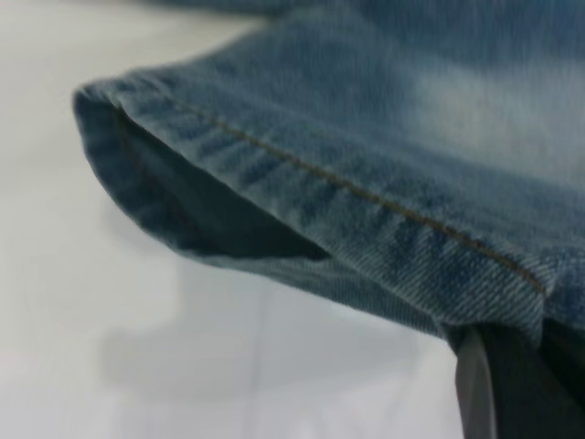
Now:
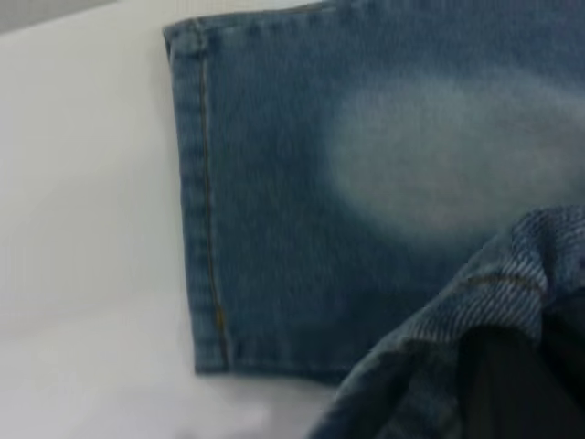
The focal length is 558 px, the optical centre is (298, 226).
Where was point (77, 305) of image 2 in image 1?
out of view
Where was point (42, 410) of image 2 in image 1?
out of view
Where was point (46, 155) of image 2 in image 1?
out of view
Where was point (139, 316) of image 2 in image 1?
out of view
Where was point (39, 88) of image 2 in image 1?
out of view
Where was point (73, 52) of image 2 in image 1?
out of view
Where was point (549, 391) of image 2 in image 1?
on the gripper
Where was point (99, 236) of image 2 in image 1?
out of view
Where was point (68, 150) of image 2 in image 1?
out of view
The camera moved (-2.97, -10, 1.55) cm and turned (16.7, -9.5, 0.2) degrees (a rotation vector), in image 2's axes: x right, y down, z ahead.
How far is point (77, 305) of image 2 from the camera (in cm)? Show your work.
In image 1: out of view, so can't triangulate
Estimated depth ≈ 28.6 cm
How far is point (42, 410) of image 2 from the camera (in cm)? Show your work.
In image 1: out of view, so can't triangulate
Estimated depth ≈ 27.1 cm
